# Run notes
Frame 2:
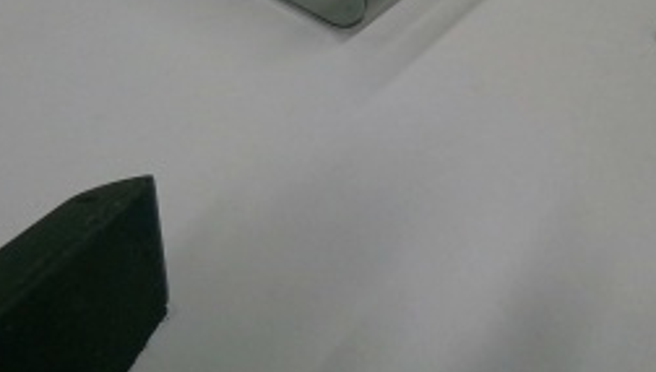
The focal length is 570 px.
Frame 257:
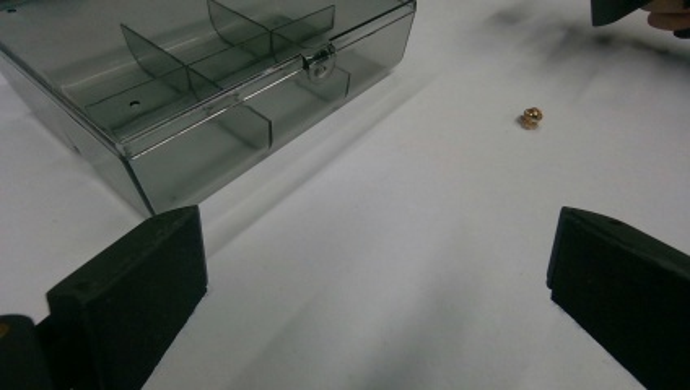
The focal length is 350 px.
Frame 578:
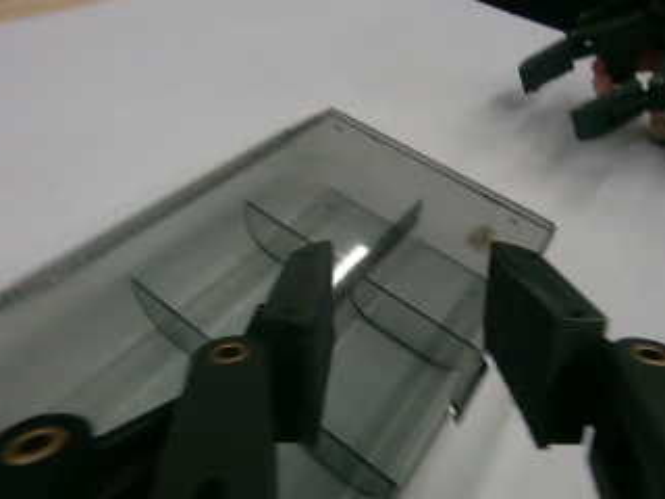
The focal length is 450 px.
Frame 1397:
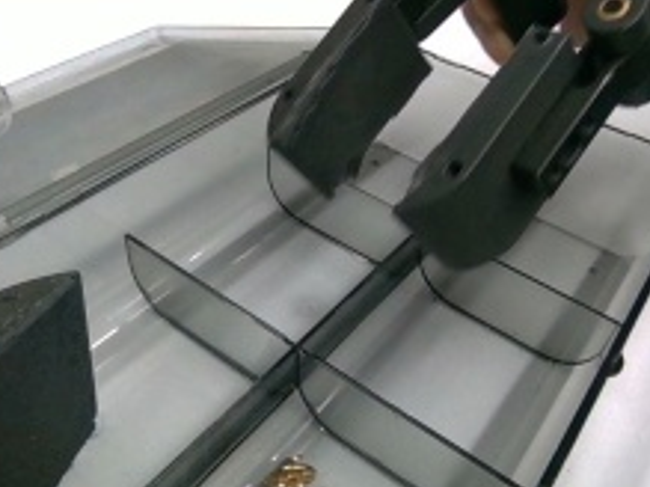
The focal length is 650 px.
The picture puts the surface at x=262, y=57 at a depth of 312 mm.
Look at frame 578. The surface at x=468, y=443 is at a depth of 170 mm.
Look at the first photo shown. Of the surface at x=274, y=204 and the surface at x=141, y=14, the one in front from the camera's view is the surface at x=274, y=204.
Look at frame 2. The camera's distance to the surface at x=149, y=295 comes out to 89 mm.
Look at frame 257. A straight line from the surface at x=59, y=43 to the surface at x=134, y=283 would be 189 mm long.
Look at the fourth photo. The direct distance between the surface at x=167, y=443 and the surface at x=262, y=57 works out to 206 mm.
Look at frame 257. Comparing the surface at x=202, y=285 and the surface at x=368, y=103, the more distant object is the surface at x=368, y=103.
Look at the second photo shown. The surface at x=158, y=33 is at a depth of 222 mm.
